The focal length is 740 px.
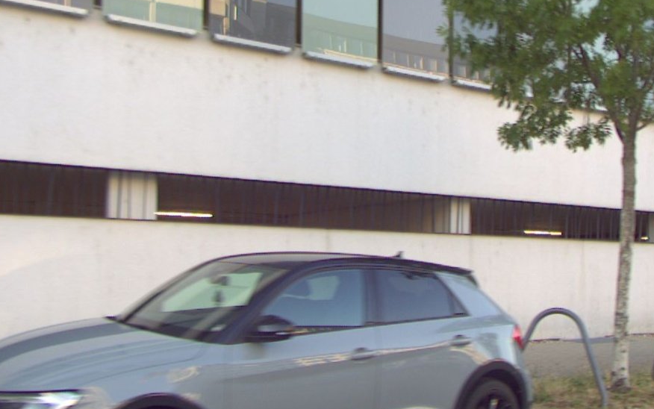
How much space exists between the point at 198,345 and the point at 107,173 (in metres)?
5.72

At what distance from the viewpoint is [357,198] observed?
13896 mm

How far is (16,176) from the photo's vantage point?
1072cm

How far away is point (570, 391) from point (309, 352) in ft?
12.3

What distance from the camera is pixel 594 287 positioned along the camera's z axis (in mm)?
13647

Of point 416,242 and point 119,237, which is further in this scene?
point 416,242

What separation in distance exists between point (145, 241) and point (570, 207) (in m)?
9.64

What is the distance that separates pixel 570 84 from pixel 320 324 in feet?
19.1

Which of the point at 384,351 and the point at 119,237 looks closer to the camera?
the point at 384,351

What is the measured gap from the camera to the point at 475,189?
12.1 meters

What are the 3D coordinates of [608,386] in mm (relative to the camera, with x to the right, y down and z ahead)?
(2775, 1726, 7222)

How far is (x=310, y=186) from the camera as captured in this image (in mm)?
11818

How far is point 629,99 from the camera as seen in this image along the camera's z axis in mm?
7064

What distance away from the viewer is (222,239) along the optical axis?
31.6 feet

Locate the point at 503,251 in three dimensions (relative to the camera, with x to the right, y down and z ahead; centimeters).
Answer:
(297, 78, 1241)

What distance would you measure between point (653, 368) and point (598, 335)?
380 cm

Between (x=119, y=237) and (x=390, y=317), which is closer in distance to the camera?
(x=390, y=317)

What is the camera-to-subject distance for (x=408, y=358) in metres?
4.73

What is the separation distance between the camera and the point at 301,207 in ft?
52.5

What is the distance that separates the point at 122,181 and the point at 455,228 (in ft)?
17.6

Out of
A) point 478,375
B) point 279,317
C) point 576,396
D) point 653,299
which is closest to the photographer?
point 279,317

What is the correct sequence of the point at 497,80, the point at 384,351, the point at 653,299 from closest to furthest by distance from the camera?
the point at 384,351 → the point at 497,80 → the point at 653,299

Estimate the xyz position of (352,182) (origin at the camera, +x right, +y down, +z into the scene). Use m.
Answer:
(0.36, -0.30, 10.85)
